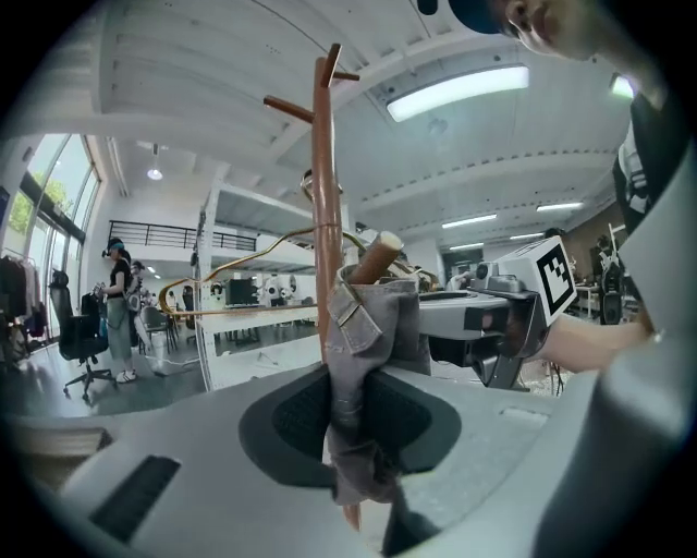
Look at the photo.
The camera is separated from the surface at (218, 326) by 0.66 m.
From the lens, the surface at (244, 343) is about 2.52 m away.
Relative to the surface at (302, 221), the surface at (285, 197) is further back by 0.94 m.
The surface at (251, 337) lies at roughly 2.77 m from the camera.
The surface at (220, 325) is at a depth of 0.68 m.
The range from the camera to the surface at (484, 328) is 0.10 m.
